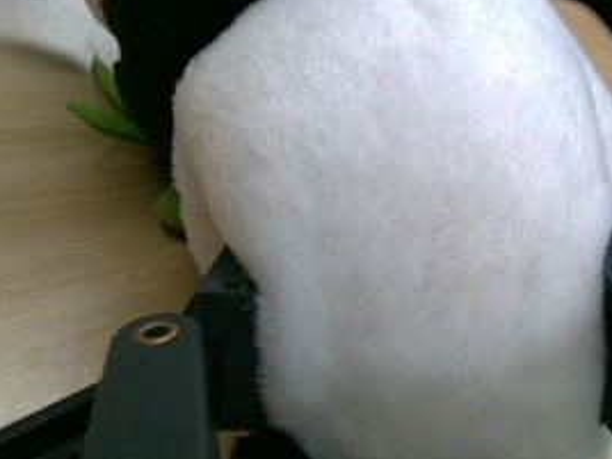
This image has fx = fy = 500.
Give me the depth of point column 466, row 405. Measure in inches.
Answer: 2.9in
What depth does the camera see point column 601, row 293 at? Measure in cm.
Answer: 7.5cm
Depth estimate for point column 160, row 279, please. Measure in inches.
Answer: 6.0in
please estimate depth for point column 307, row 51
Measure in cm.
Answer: 8.0cm
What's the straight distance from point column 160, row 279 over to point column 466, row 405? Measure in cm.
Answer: 10.4cm
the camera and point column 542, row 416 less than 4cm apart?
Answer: No
